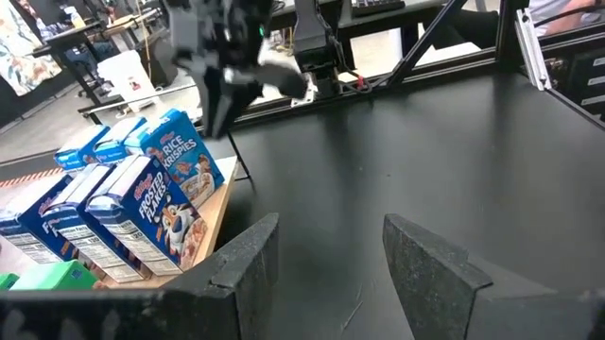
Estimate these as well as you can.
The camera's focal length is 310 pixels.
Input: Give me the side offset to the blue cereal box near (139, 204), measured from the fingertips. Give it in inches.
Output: 6.5 inches to the left
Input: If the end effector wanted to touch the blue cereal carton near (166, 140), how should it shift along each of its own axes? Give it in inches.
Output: 7.2 inches to the left, 1.4 inches down, 10.7 inches forward
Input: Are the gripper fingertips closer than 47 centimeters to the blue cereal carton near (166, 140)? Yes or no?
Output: yes
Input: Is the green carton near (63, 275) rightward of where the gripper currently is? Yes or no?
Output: no
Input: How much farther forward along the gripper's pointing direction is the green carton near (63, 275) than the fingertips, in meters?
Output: 0.076 meters
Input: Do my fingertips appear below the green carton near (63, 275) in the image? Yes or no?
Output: no
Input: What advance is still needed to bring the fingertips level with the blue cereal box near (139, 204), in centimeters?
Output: 16.1 centimeters
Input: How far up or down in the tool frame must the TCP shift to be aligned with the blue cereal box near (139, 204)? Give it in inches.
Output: 2.8 inches down
